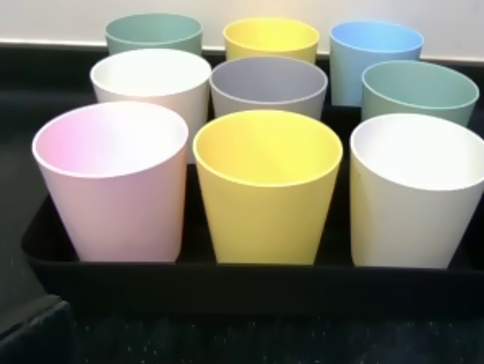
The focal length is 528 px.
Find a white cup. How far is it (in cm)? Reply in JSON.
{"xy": [421, 189], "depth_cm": 23.6}
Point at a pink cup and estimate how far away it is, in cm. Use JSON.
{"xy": [111, 181], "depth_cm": 24.1}
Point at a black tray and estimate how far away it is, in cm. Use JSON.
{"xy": [278, 285], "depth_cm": 26.3}
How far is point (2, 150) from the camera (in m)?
0.414
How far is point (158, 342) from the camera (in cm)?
26.5
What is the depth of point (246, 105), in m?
0.304
